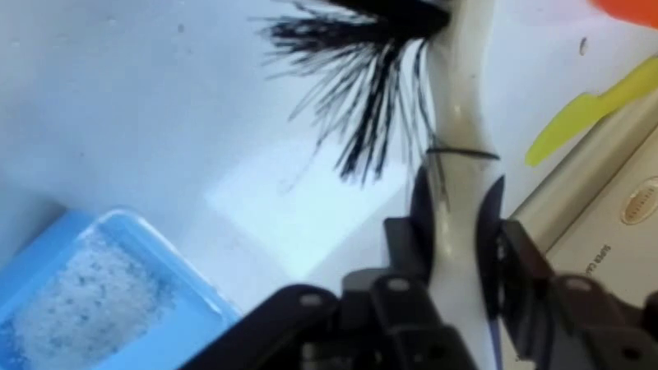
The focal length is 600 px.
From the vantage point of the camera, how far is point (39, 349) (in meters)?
0.202

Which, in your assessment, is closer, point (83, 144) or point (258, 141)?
point (83, 144)

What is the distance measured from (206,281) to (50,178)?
62mm

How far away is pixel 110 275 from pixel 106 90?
2.45 inches

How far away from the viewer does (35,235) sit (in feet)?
0.636

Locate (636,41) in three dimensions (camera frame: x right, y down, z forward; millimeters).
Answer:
(210, -98, 411)

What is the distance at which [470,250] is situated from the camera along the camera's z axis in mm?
158

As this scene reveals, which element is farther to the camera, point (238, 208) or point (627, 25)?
point (627, 25)

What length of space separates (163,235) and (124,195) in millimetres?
22

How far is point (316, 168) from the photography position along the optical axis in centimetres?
25.6

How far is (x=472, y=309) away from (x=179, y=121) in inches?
4.73

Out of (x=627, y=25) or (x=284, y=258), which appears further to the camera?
(x=627, y=25)

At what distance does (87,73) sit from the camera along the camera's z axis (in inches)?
7.54

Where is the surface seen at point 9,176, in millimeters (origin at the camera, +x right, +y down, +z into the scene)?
(-97, -3, 185)

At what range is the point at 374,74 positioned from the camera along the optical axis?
0.595ft

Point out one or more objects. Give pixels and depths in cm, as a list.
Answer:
- brush (459, 80): 16.2 cm
- blue scoop-like container (89, 306): 20.6 cm

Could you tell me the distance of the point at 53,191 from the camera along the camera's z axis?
0.193 metres

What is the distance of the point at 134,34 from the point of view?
0.646ft
